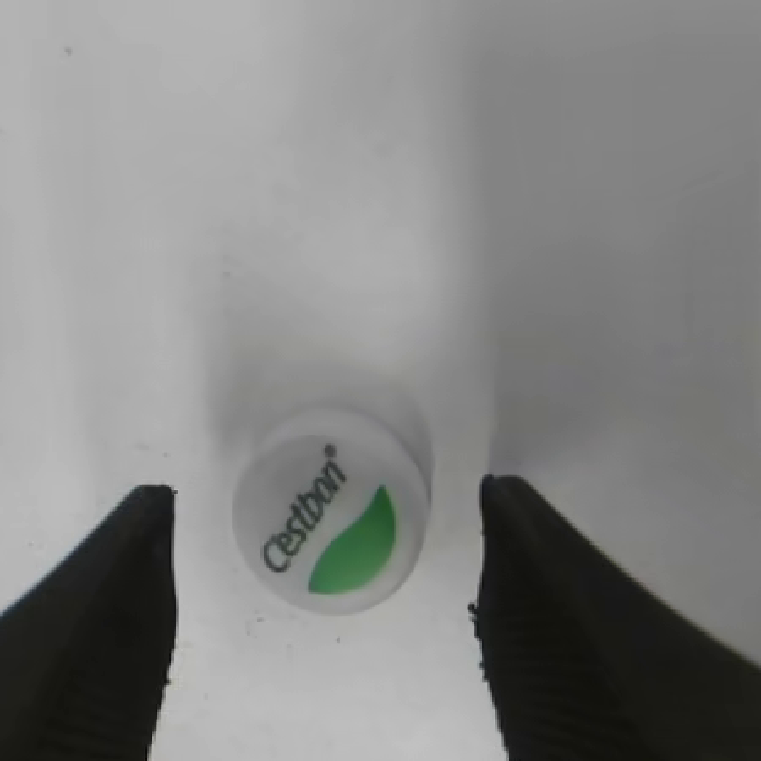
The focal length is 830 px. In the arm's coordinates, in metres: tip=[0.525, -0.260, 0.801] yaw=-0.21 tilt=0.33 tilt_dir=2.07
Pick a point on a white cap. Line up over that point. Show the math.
White cap: pixel (332, 516)
Spot straight below the gripper: (337, 529)
Error right in the picture ≈ -0.001 m
Error up in the picture ≈ 0.002 m
Picture right, in the arm's axes = (cos(yaw), sin(yaw)) = (cos(-0.21), sin(-0.21)) = (0.978, -0.208)
Picture up, in the arm's axes = (-sin(yaw), cos(yaw)) = (0.208, 0.978)
Move = error right × picture right + error up × picture up = -0.001 × (0.978, -0.208) + 0.002 × (0.208, 0.978) = (-0.001, 0.002) m
Goal = tip + move = (0.525, -0.260) + (-0.001, 0.002) = (0.524, -0.258) m
Distance to move = √((-0.001)² + 0.002²) = 0.002 m
Lined up before moving (within 0.02 m)? 0.002 < 0.02, so yes
